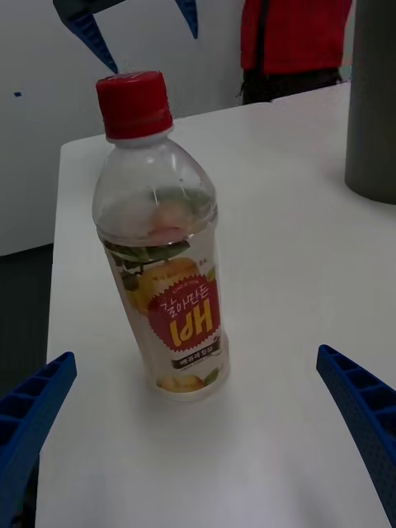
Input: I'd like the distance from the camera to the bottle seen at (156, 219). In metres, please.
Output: 0.150 metres
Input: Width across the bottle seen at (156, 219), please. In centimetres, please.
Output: 5.8 centimetres
